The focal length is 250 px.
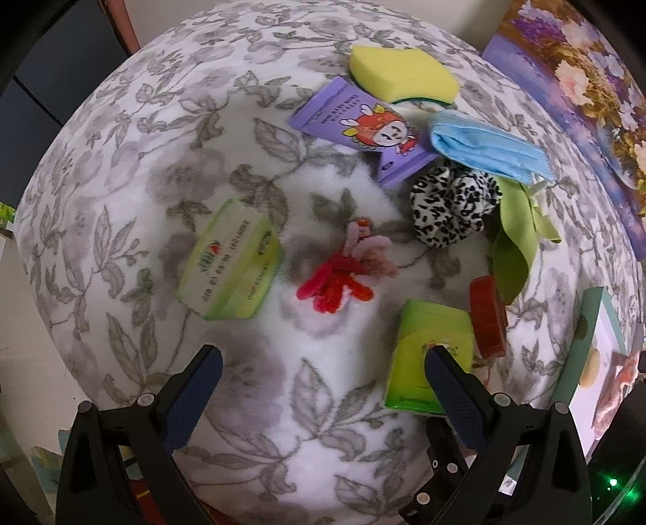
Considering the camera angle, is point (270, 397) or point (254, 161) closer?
point (270, 397)

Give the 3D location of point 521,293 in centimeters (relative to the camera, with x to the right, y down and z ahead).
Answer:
(17.0, 1.4, 16.0)

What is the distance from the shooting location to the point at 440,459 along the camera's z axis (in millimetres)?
100

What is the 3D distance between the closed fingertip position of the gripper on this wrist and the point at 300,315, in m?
0.026

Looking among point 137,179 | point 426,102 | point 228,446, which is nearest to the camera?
point 228,446

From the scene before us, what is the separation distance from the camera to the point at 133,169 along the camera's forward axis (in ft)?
0.519

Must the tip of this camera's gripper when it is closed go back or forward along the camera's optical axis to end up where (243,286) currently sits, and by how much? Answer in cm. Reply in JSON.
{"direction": "back", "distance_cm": 3.1}

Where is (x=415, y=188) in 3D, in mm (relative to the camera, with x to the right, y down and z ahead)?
(64, -60, 152)

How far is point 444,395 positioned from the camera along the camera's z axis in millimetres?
84

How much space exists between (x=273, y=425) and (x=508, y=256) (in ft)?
0.661

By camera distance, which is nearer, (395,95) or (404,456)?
(404,456)

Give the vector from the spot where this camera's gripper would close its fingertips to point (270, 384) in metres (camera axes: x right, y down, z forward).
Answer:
(-0.032, 0.032, 0.012)

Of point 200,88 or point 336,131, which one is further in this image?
point 200,88

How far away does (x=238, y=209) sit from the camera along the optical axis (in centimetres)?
9.2

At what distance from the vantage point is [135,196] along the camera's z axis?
0.155 metres

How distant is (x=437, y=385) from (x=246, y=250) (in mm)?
97

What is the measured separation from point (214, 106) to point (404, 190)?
18.1 cm

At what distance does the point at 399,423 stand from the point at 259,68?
0.338 meters

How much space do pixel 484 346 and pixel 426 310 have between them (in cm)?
4.5

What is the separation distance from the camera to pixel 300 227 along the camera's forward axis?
15.7 centimetres

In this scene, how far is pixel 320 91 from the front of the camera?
0.153 meters

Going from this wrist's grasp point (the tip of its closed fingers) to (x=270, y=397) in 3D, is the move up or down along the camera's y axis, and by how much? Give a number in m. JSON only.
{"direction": "down", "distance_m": 0.041}

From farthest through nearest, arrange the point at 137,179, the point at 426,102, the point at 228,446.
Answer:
the point at 426,102, the point at 137,179, the point at 228,446

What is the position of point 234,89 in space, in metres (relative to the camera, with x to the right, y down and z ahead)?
(-0.078, -0.168, 0.165)

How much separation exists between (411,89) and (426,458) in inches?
11.89

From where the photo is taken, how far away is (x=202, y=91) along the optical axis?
17.1cm

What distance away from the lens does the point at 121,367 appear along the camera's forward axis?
0.136 m
